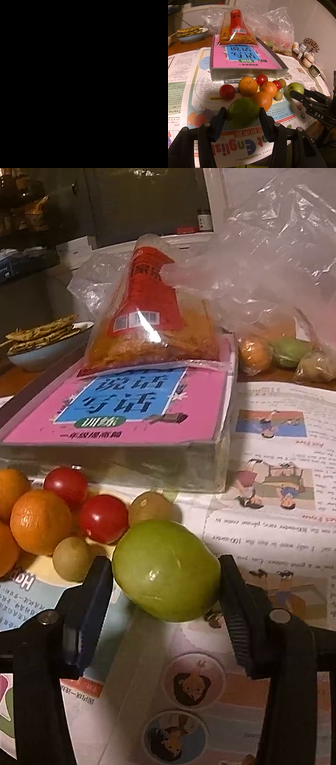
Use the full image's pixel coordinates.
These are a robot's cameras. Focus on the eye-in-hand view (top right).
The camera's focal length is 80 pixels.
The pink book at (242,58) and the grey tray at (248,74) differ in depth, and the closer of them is the grey tray.
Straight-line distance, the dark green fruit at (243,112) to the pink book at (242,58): 8 inches.
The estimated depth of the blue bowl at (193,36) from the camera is 9 inches.
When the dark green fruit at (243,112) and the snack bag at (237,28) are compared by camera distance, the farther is the snack bag.
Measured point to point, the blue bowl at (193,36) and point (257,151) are 18 inches apart.
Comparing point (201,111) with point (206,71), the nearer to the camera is point (201,111).
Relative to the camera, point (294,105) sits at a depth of 8 inches.
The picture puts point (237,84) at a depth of 7 inches.
